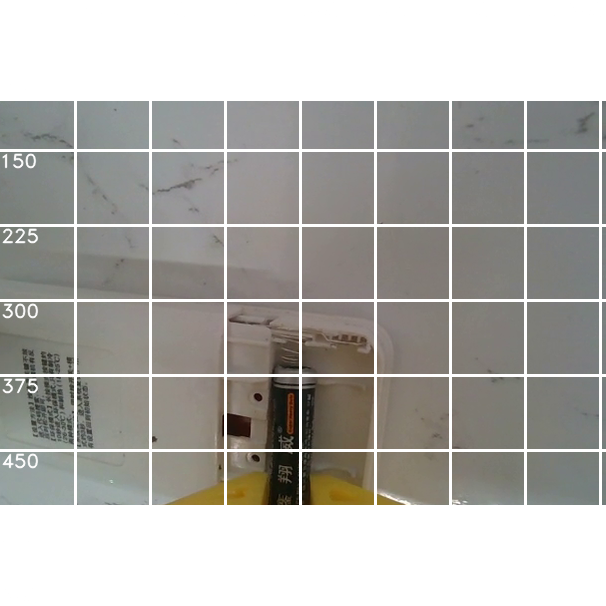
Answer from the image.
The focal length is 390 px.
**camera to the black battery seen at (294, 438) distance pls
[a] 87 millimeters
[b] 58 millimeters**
[a] 87 millimeters

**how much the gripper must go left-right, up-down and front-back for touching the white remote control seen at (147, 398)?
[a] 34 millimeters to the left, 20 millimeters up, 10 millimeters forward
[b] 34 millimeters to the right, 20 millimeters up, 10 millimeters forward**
[a] 34 millimeters to the left, 20 millimeters up, 10 millimeters forward

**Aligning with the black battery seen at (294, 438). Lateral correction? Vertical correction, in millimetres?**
1 millimeter to the right, 16 millimeters up

